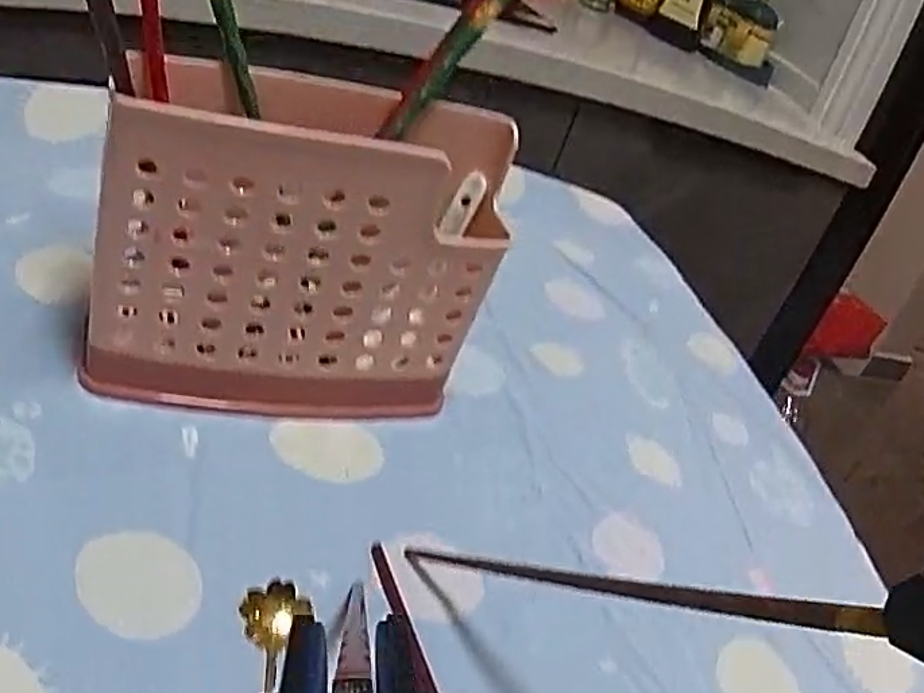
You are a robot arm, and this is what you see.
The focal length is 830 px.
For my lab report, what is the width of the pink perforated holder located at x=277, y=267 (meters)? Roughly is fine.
0.18 m
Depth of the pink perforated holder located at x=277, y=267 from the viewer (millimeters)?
346 mm
